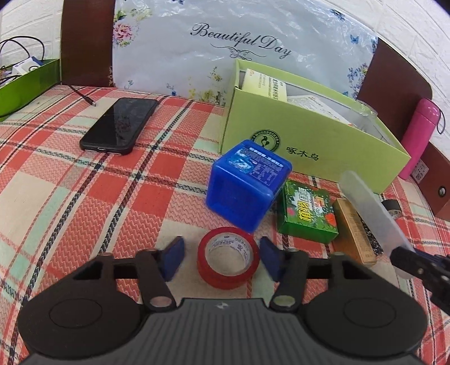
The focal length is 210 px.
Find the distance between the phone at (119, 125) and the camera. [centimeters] Maybe 24cm.
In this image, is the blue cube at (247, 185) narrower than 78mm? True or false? true
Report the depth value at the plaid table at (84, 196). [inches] Close to 7in.
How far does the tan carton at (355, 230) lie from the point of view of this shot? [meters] About 0.17m from the camera.
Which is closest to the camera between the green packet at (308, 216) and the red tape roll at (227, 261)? The red tape roll is the nearer one.
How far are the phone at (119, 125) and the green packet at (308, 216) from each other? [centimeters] That's roughly 25cm.
